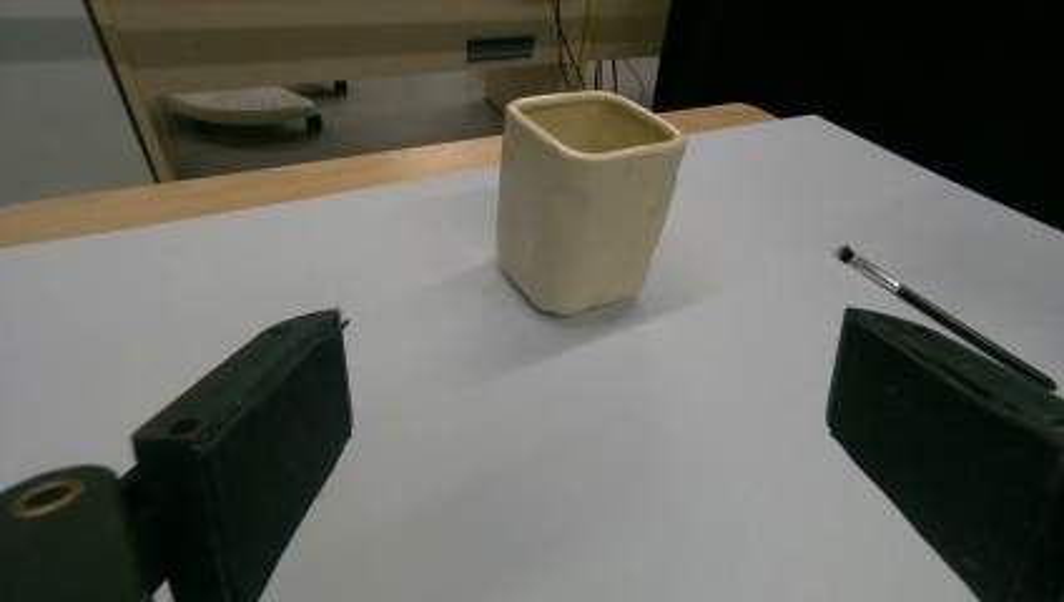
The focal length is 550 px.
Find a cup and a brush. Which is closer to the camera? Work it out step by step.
Cup: at (585, 199), depth: about 27.1 cm
Brush: at (942, 312), depth: about 37.0 cm
Compare the depths: 27.1 < 37.0
Closer to the camera: cup
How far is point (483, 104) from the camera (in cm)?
214.9
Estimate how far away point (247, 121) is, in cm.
167.8
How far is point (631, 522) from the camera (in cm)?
23.4
